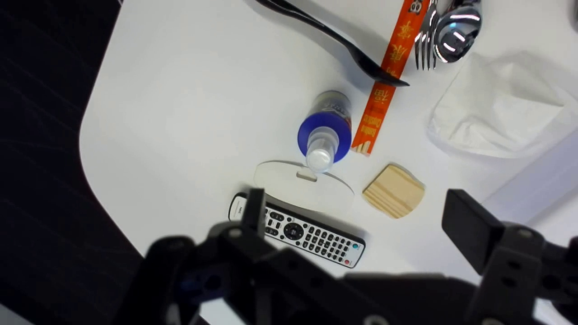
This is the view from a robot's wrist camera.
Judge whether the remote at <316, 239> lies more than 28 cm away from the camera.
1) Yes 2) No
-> 1)
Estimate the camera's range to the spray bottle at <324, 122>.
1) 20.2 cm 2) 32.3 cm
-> 2)
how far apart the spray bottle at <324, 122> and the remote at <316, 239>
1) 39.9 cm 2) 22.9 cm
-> 2)
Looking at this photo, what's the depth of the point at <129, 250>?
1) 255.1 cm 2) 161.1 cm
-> 2)
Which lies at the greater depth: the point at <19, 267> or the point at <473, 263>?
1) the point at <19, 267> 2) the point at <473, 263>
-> 1)
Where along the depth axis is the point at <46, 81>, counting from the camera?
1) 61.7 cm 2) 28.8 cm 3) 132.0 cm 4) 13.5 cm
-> 3)
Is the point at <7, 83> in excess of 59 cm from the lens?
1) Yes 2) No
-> 1)
